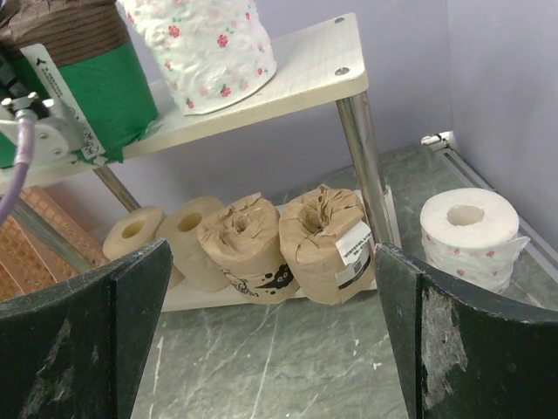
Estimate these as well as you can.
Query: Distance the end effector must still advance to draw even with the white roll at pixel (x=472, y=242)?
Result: 141 millimeters
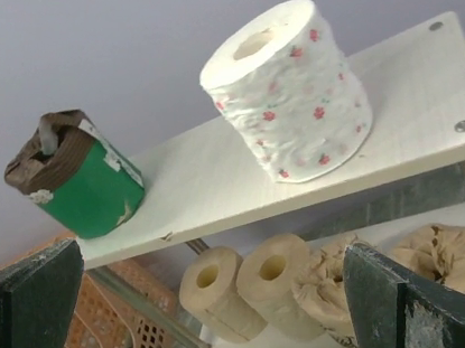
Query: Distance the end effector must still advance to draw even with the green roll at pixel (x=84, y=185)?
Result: 244 millimeters
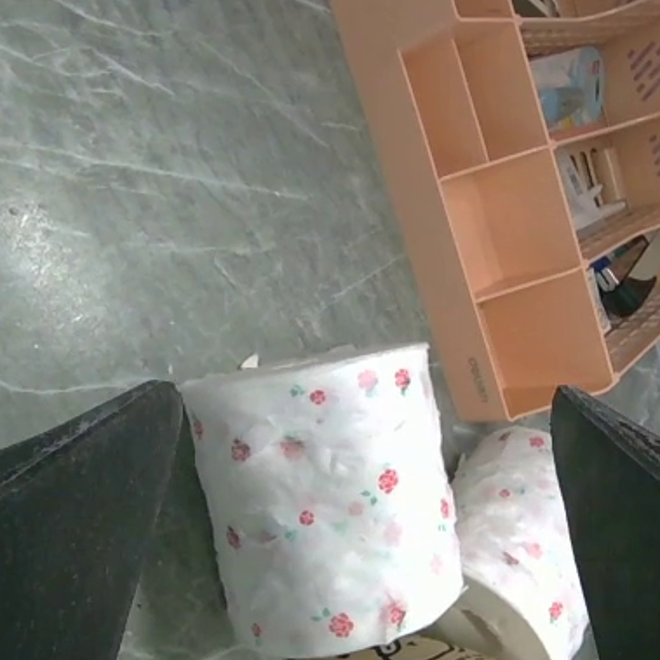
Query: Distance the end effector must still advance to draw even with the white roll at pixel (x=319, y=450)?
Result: 51 millimeters
